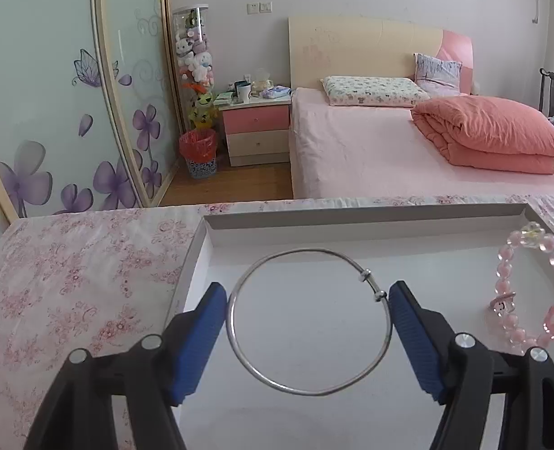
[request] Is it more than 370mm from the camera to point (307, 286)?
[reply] Nope
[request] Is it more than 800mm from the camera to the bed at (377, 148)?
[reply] Yep
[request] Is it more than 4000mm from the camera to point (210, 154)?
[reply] Nope
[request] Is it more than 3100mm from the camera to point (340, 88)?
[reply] Nope
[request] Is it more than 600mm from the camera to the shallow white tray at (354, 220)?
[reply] Nope
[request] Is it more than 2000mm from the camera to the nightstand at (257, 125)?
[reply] Nope
